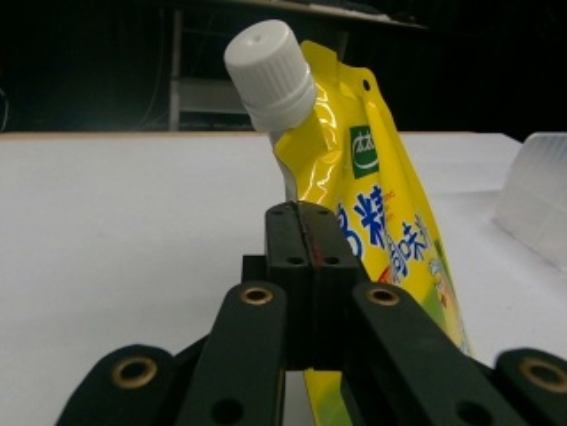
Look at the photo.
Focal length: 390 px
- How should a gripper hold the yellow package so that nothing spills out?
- Grip it gently around the body without squeezing hard, and keep the top closed and upright.
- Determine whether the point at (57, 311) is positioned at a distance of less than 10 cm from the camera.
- no
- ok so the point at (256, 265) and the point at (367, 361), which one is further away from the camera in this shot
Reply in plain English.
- Of the point at (256, 265) and the point at (367, 361), the more distant from the viewpoint is the point at (256, 265).
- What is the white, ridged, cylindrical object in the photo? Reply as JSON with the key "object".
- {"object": "screw cap"}
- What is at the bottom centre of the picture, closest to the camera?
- It is a black robotic gripper with its jaws together.
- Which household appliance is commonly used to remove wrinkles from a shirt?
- A clothes iron
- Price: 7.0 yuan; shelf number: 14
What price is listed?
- 7.0 yuan
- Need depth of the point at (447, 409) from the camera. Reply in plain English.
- The distance from the camera to the point at (447, 409) is 4.8 cm.
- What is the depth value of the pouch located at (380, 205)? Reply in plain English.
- The estimated depth of the pouch located at (380, 205) from the camera is 16.1 cm.
